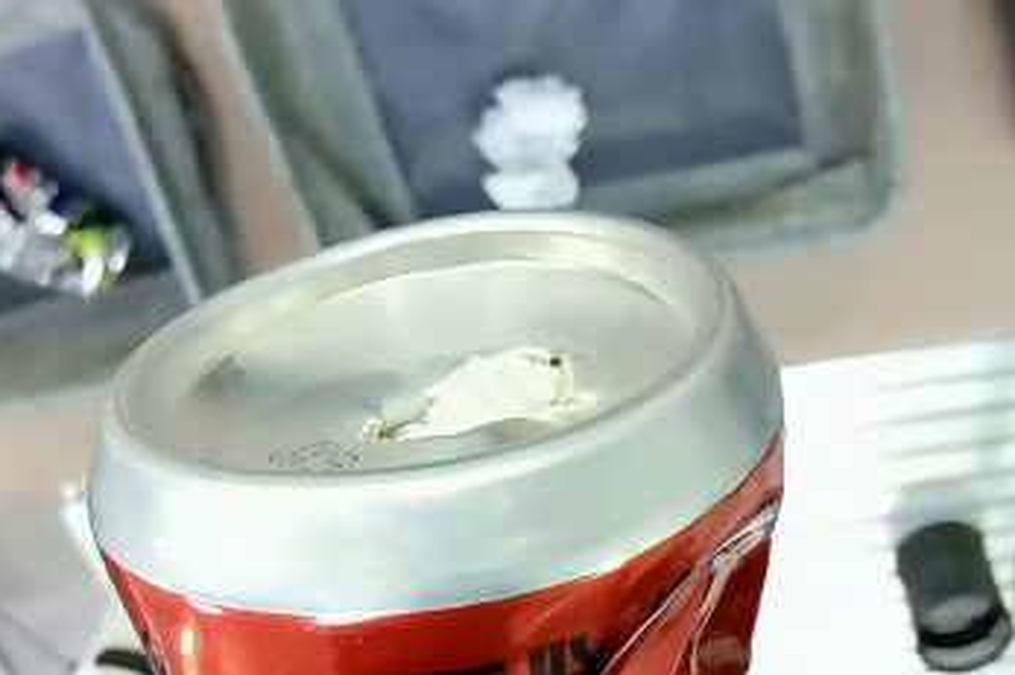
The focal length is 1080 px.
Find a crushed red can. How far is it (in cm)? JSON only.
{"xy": [440, 486], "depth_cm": 7.6}
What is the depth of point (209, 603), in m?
0.082
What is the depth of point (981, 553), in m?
0.788
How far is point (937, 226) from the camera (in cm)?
53.7
